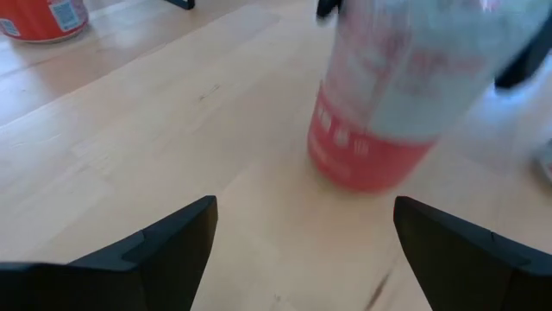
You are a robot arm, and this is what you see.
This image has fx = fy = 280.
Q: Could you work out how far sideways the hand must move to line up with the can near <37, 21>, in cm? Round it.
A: 19 left
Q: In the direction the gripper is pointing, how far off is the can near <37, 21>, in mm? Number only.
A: 134
